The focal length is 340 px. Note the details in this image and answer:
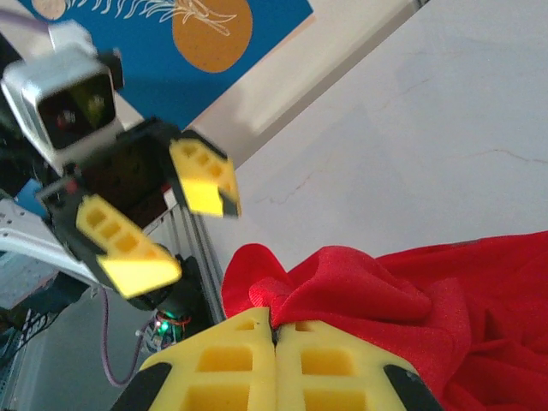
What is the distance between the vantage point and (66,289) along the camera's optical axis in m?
0.794

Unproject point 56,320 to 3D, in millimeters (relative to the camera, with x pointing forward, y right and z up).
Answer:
(821, -531, -284)

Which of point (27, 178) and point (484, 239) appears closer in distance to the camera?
point (27, 178)

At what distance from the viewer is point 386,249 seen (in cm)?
42.1

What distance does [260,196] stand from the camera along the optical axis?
644 mm

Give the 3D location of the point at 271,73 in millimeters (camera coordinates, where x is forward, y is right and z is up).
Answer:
(737, -1, 291)

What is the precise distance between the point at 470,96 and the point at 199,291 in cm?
51.9

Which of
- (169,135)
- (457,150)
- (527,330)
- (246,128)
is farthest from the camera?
(246,128)

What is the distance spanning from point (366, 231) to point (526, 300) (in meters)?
0.194

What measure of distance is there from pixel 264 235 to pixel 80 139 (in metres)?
0.397

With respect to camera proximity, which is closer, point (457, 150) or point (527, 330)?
point (527, 330)

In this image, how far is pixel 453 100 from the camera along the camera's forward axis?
1.655ft

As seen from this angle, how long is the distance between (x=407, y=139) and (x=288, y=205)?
0.712 ft

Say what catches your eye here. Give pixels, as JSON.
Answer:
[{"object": "t-shirt", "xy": [385, 290]}]

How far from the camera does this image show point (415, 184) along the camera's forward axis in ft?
1.491

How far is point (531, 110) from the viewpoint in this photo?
419 mm

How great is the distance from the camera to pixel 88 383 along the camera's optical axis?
1.974ft

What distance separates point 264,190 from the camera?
25.59 inches
